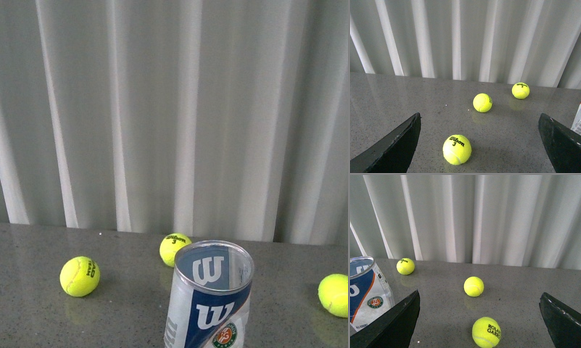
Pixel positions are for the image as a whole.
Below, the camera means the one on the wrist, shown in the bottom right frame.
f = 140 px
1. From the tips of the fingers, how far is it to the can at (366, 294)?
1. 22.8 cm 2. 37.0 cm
1
